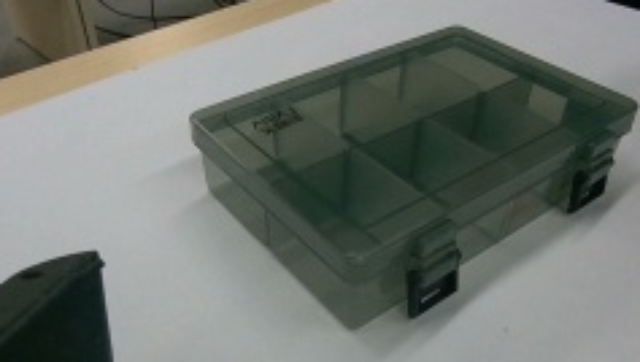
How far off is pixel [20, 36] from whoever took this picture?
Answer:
2099 mm
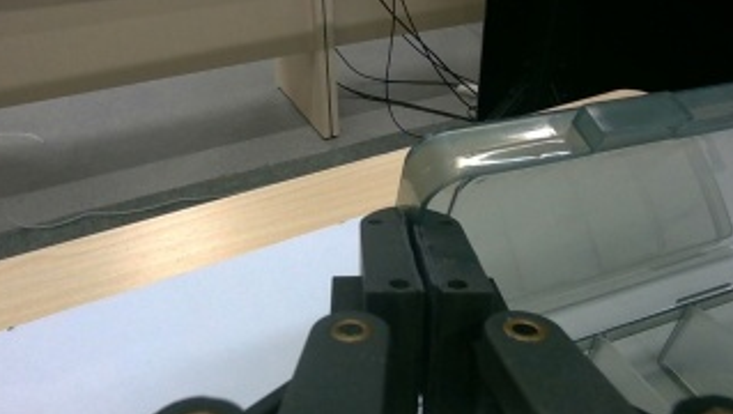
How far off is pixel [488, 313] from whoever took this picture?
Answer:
79 mm
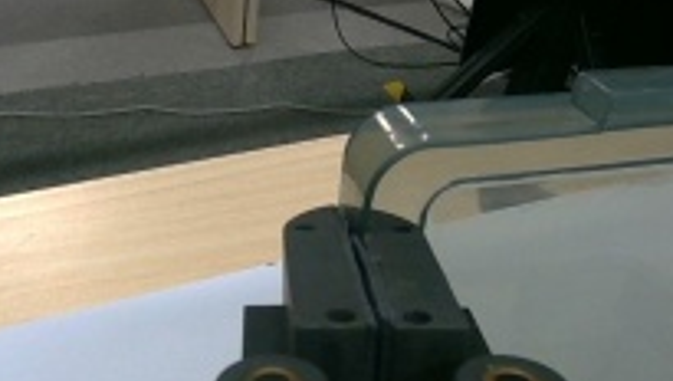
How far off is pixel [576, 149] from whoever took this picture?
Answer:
118 mm
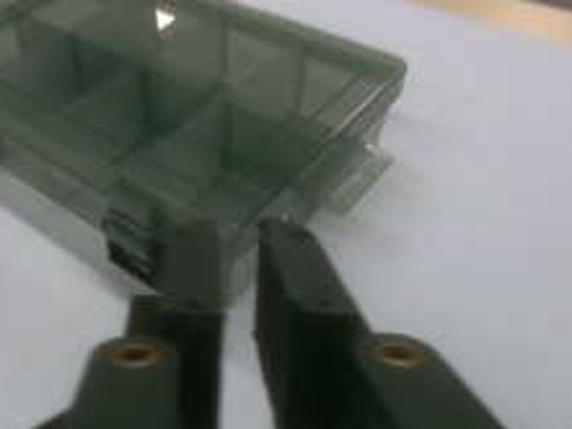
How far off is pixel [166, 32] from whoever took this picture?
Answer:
322 mm
